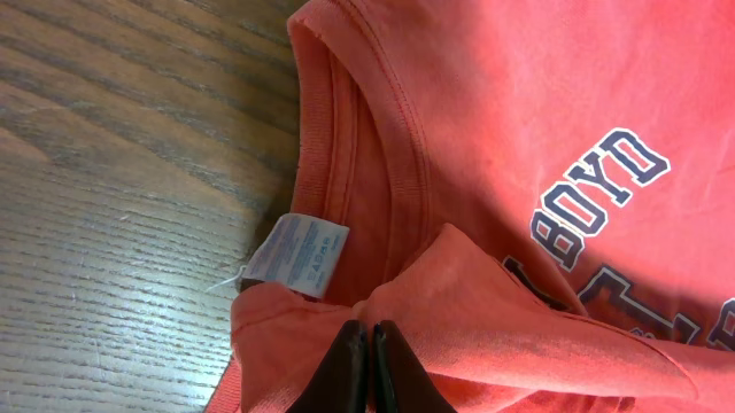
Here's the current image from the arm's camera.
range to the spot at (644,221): 218 millimetres
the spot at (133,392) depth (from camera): 151 millimetres
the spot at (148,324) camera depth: 149 millimetres
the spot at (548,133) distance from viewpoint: 190 millimetres
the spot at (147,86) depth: 137 millimetres
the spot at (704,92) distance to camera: 214 millimetres
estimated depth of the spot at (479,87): 170 millimetres
